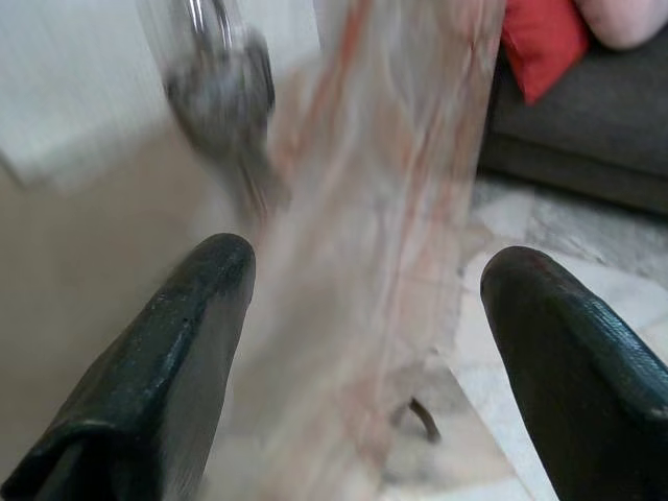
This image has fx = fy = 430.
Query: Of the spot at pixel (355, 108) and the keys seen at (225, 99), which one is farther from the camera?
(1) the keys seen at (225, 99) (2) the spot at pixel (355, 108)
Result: 2
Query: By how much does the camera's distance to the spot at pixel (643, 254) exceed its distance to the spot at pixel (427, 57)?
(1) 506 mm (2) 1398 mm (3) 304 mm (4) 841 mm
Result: 4
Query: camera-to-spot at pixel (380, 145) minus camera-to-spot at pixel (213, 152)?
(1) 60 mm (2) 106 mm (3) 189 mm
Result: 2
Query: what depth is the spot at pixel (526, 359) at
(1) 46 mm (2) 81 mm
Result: 2
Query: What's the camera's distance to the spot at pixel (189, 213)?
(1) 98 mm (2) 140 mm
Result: 1
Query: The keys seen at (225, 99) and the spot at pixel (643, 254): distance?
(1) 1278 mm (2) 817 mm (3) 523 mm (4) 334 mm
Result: 1
